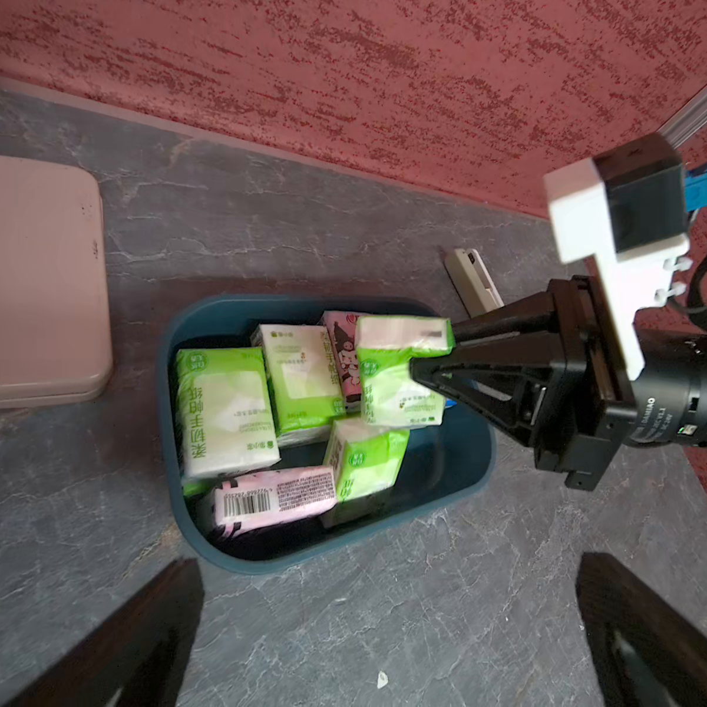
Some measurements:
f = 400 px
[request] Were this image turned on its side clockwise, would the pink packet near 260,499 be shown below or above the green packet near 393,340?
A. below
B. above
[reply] B. above
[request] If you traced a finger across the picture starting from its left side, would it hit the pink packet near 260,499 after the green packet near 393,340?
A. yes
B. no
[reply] B. no
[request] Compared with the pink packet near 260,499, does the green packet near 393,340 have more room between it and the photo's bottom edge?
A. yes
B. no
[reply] A. yes
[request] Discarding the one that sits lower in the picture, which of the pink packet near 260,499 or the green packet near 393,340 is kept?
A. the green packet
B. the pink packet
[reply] A. the green packet
